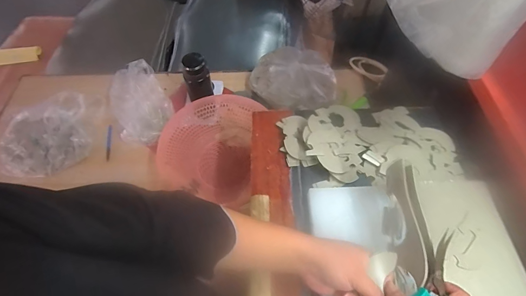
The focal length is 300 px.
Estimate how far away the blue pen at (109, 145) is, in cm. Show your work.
Opposite edges: (110, 124), (107, 161)
Actual size across the view ≈ 11.1 cm
Size in the image = sqrt((110 - 107)^2 + (161 - 124)^2) = 37 px
Distance from the camera = focal length * actual size / size in the image = 300 * 11.1 / 37 = 90.0 cm
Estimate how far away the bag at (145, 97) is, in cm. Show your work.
Opposite edges: (117, 71), (156, 141)
Actual size across the view ≈ 25.2 cm
Size in the image = sqrt((156 - 117)^2 + (141 - 71)^2) = 80 px
Distance from the camera = focal length * actual size / size in the image = 300 * 25.2 / 80 = 94.5 cm
